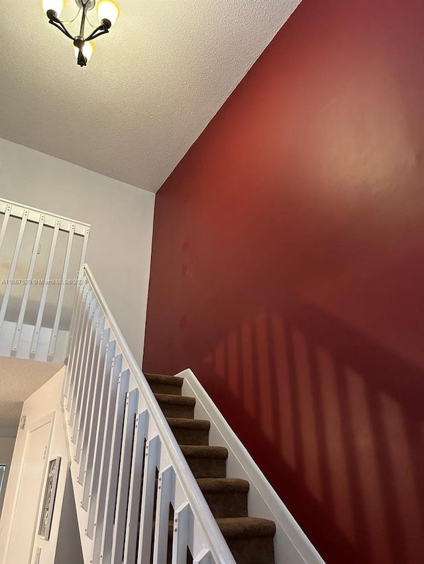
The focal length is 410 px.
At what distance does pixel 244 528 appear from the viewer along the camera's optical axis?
208 cm

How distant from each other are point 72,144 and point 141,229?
1256 millimetres

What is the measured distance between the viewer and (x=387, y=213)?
2.12 m

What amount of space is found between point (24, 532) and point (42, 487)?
0.48 m

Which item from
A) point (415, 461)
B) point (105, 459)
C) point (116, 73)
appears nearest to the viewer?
point (415, 461)

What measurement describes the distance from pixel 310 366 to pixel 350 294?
0.48 meters

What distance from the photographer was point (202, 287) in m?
3.78

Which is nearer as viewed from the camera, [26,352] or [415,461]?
[415,461]

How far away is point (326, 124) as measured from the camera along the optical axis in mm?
2701

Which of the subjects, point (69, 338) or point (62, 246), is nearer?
point (69, 338)

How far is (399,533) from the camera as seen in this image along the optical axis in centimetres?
170

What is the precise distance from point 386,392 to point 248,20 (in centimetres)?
308

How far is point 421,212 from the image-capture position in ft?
6.42

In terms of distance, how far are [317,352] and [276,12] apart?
2752mm

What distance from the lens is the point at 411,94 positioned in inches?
85.1

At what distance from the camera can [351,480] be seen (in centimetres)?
196

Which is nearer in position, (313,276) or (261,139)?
(313,276)

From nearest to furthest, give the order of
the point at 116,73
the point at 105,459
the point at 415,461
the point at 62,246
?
the point at 415,461 → the point at 105,459 → the point at 116,73 → the point at 62,246

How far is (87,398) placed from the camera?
2.46m

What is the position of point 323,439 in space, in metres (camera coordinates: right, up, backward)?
(0.59, -0.83, -2.17)

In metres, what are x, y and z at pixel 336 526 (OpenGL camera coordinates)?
(0.60, -1.17, -1.97)

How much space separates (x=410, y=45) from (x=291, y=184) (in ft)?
3.37

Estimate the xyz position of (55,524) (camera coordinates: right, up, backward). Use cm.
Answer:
(-106, -165, -279)
